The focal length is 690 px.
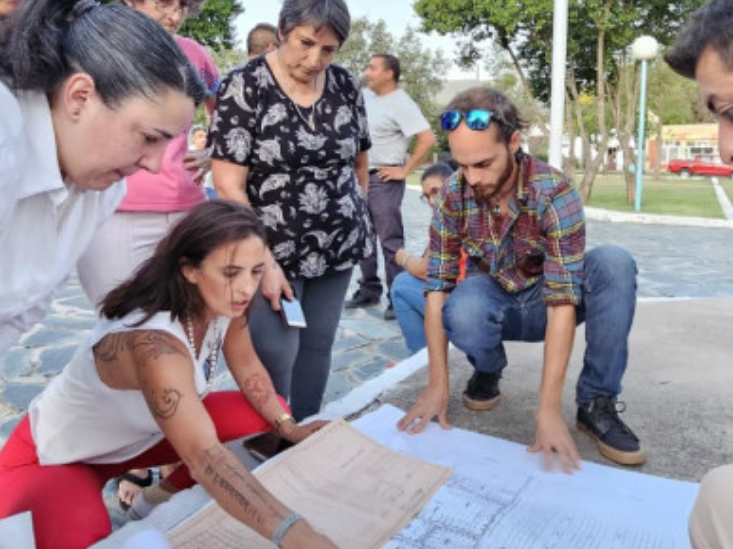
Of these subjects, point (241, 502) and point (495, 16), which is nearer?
point (241, 502)

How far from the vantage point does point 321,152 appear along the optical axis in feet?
7.67

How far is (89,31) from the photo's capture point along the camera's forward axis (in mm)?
1370

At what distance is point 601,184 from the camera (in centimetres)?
2099

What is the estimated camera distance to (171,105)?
1.39m

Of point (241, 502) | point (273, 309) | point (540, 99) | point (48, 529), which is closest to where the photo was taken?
point (241, 502)

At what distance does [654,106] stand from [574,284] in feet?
101

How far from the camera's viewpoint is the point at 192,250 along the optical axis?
1.87 meters

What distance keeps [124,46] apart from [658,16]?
1378 cm

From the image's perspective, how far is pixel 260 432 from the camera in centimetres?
209

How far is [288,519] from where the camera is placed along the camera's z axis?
4.27 ft

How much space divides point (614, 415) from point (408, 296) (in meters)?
1.02

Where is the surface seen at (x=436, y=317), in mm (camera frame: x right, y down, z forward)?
(238, 138, 2296)

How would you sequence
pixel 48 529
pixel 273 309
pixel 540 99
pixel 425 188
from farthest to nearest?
1. pixel 540 99
2. pixel 425 188
3. pixel 273 309
4. pixel 48 529

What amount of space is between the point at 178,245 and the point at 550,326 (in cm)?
109

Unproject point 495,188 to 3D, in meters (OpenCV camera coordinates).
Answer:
(0.42, -0.28, 2.20)

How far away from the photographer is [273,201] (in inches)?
92.1

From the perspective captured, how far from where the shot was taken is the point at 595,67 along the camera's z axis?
567 inches

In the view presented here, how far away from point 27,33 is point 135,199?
1.00m

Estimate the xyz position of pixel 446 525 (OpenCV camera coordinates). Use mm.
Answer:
(184, 562, 1586)

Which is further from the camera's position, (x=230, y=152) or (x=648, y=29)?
(x=648, y=29)

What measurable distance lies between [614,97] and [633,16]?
2.69 m

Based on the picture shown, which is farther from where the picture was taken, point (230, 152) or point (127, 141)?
point (230, 152)
